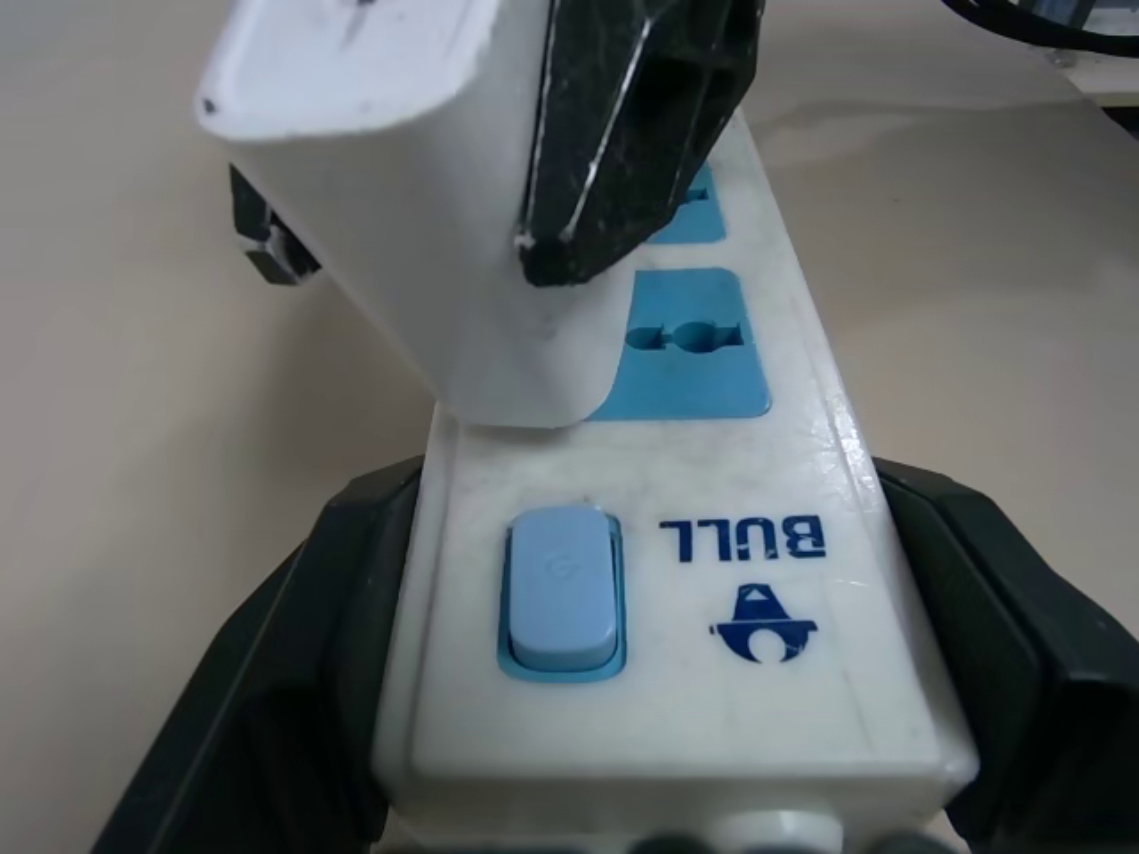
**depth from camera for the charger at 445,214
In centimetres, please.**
approx. 5.3 centimetres

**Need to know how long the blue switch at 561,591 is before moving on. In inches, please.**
approx. 0.7 inches

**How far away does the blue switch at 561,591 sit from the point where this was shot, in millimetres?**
approx. 70 millimetres

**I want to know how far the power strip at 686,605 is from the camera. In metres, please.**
approx. 0.072 metres

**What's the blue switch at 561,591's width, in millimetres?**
approx. 11 millimetres

